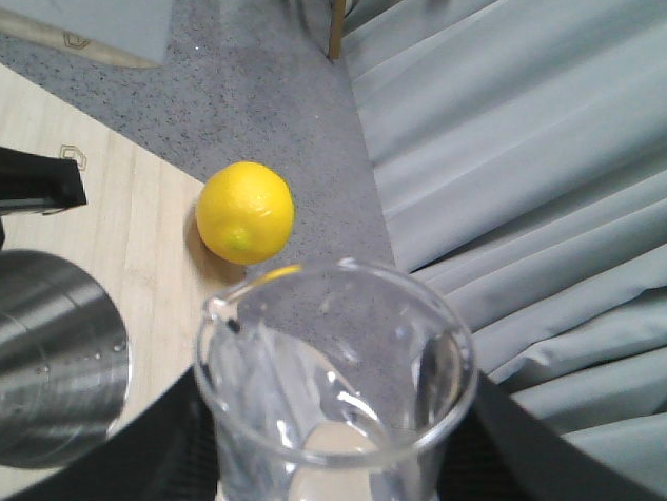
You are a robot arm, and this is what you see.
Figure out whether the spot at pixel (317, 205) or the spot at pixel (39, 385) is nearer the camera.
The spot at pixel (39, 385).
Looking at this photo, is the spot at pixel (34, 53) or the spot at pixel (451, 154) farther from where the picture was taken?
The spot at pixel (451, 154).
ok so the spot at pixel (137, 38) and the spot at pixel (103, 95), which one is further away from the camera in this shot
The spot at pixel (103, 95).
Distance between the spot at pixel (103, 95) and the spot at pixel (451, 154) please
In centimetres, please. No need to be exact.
49 centimeters.
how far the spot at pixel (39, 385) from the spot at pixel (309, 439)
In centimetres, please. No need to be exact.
6 centimeters.
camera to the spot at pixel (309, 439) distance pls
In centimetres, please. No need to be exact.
12 centimeters.
